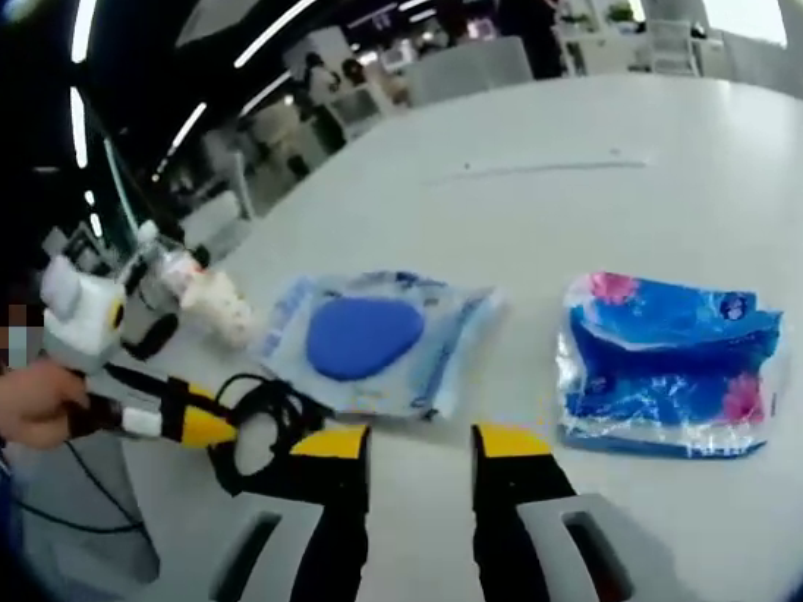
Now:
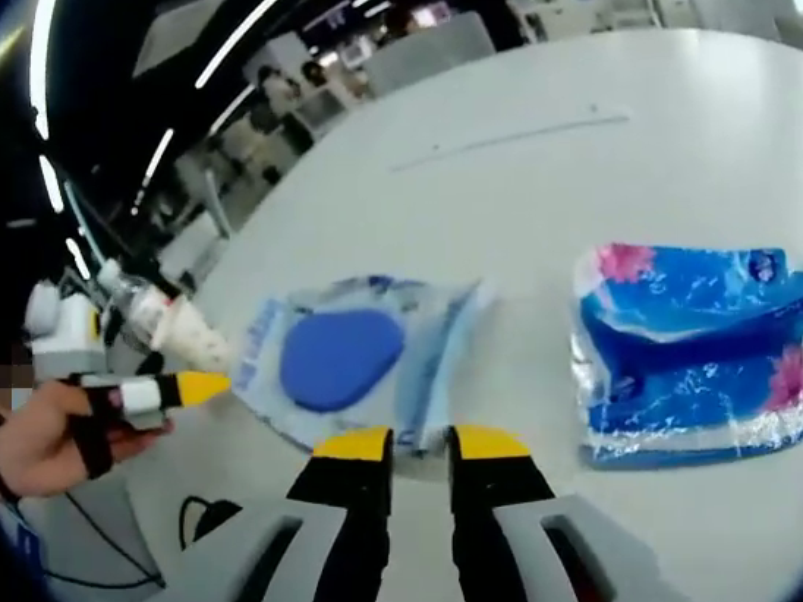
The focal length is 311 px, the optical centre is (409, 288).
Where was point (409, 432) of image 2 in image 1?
[422, 399]
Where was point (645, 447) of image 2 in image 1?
[611, 434]
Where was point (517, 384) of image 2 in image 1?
[513, 372]
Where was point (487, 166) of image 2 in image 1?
[510, 190]
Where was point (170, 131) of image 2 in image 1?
[203, 105]
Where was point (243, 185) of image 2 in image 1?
[268, 170]
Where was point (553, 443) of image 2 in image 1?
[539, 422]
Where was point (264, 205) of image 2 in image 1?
[294, 193]
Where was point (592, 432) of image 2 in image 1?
[568, 414]
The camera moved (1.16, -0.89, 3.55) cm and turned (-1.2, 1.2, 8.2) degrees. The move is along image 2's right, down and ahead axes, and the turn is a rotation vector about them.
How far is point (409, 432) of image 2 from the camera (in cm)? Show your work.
Match in image 1: (422, 399)
Lens distortion: too large to triangulate
Depth ≈ 13.0 cm
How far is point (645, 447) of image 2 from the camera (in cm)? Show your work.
Match in image 1: (611, 434)
Lens distortion: too large to triangulate
Depth ≈ 8.3 cm
